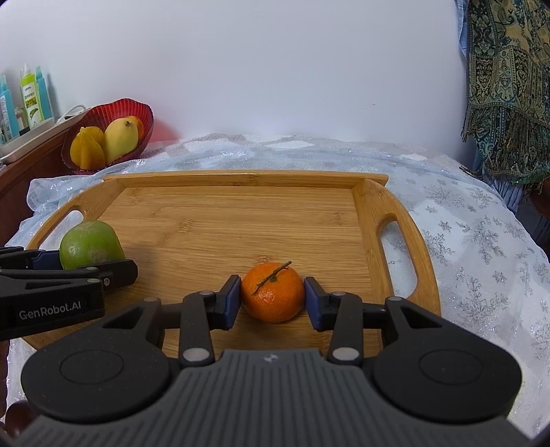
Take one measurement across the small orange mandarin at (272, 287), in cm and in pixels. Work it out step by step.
Real size ≈ 3.4 cm
Opposite edges: (272, 262), (272, 323)
Size in the image = 323 − 262 = 61 px
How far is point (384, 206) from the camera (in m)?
0.21
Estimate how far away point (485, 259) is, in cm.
19.3
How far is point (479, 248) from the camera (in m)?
0.20
